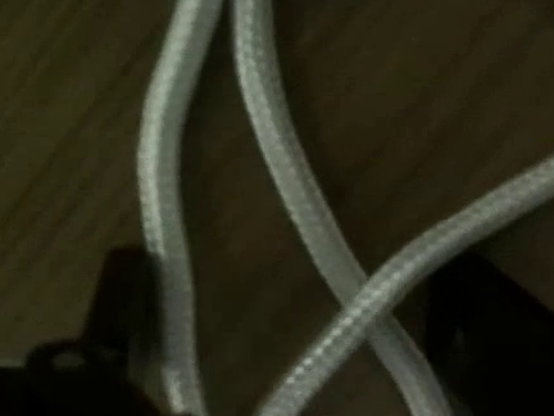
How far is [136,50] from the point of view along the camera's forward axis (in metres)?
0.16

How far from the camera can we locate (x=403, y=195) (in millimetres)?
172

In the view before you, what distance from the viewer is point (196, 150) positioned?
0.16 metres

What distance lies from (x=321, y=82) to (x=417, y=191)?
27mm

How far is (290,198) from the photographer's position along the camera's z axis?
0.542ft

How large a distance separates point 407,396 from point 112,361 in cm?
7.5

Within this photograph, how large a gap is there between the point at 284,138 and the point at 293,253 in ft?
0.08

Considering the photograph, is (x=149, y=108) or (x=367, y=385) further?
(x=367, y=385)

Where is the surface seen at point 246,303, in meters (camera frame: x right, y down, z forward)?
(-0.006, 0.017, 0.174)

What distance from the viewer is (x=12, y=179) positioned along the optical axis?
0.526 feet

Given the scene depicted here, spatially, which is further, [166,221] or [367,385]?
[367,385]

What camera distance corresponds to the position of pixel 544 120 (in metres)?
0.17

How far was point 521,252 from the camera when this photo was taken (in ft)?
0.59

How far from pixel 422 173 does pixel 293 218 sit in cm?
2.4

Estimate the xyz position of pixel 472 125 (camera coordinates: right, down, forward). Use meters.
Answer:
(0.033, -0.014, 0.170)

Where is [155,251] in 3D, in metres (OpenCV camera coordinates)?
(-0.021, 0.008, 0.164)

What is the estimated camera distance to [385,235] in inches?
6.85

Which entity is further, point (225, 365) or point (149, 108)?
point (225, 365)

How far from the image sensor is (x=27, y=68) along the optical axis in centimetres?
15.4

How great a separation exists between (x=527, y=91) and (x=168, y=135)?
6.2 cm
